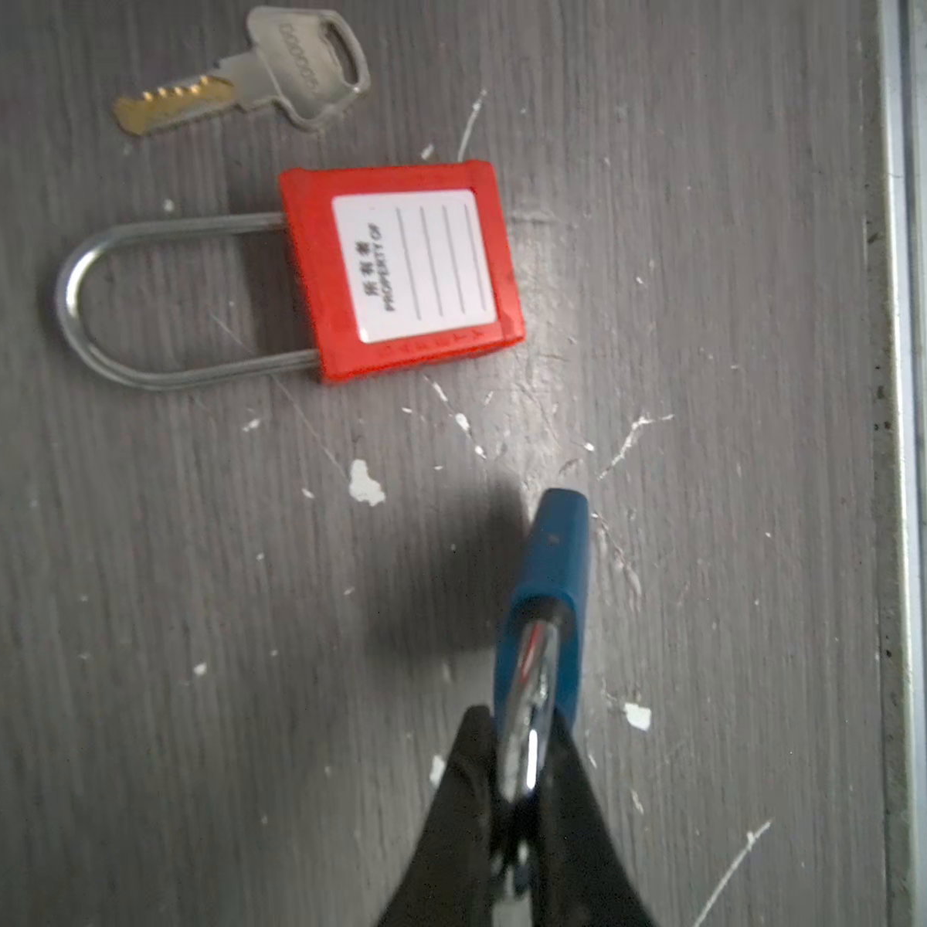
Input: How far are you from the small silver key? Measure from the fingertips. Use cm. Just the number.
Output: 13.9
